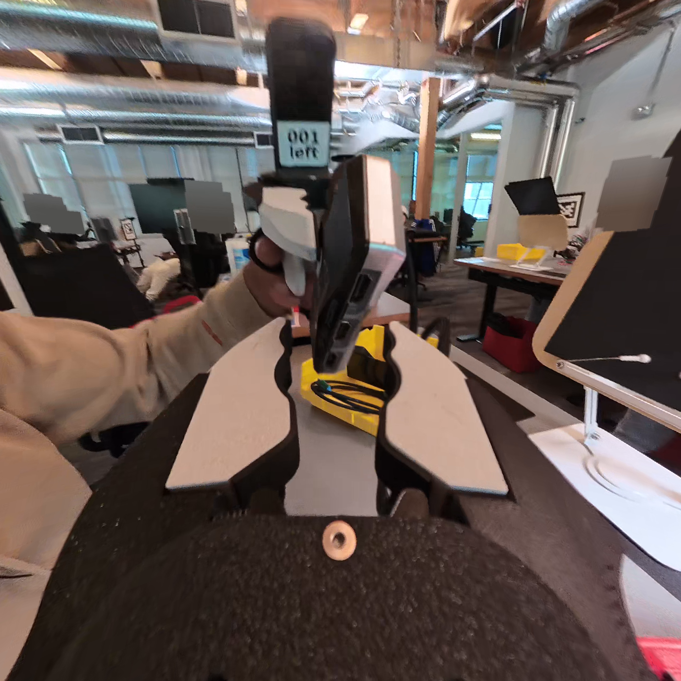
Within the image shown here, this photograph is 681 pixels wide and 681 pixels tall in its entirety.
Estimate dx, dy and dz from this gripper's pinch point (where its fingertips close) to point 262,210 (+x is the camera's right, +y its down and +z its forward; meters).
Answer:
(-0.041, -0.061, 0.008)

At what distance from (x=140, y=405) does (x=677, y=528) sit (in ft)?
2.341

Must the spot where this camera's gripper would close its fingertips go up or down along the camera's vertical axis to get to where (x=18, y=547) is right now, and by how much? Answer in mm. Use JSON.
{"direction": "down", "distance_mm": 187}

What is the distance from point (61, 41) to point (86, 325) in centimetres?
398.7

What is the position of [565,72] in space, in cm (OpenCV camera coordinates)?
(316.6, -376.9, 401.9)

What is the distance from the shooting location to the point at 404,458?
0.068m

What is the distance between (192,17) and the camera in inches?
97.58

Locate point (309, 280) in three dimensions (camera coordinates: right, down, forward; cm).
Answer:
(-2.1, -4.0, 19.3)

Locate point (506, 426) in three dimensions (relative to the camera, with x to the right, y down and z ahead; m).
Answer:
(0.044, 0.023, 0.076)

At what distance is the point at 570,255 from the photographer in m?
2.137

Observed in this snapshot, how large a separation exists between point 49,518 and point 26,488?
3.7cm

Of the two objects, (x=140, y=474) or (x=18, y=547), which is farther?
(x=18, y=547)

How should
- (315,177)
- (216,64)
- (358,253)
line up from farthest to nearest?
(216,64) → (315,177) → (358,253)

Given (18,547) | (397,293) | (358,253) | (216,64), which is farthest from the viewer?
(397,293)

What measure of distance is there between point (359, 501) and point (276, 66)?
1.567 ft

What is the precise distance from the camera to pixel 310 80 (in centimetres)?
18.9

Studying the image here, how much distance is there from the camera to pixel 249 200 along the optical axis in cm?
16.9

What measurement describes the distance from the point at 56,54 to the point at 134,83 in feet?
2.695

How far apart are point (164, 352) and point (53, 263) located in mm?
937

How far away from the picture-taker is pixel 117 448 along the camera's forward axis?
0.907 m

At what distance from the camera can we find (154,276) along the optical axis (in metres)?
3.345

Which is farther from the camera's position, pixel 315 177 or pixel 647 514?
pixel 647 514

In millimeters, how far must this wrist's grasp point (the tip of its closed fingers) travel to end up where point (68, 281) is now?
1220

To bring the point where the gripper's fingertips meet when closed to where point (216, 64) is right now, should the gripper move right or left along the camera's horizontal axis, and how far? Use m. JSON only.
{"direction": "left", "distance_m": 1.267}

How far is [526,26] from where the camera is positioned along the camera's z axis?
12.468 feet

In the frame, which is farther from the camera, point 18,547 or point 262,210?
point 18,547

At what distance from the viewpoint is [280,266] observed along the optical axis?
0.216 m
